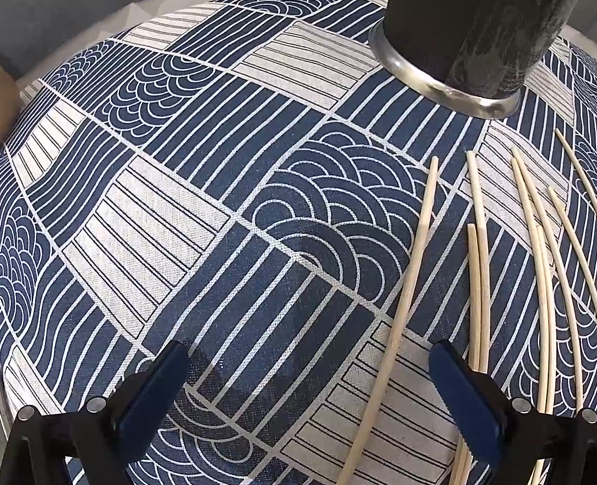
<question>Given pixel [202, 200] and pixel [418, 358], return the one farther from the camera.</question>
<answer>pixel [202, 200]</answer>
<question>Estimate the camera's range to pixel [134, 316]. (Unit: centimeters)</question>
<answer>10.7</answer>
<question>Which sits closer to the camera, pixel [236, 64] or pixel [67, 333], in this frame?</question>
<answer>pixel [67, 333]</answer>
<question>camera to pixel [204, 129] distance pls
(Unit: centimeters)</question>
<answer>13.3</answer>
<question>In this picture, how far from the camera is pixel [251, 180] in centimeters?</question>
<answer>12.3</answer>
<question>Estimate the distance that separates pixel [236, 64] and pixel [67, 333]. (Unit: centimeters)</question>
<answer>17.3</answer>
